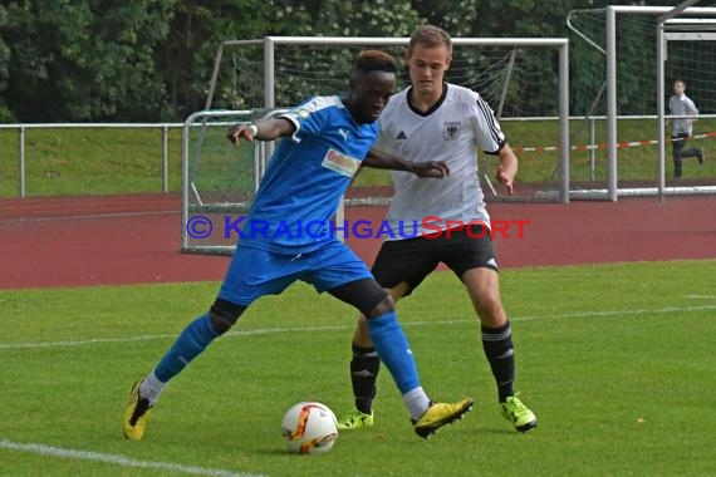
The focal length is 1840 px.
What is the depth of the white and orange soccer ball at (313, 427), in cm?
804.7
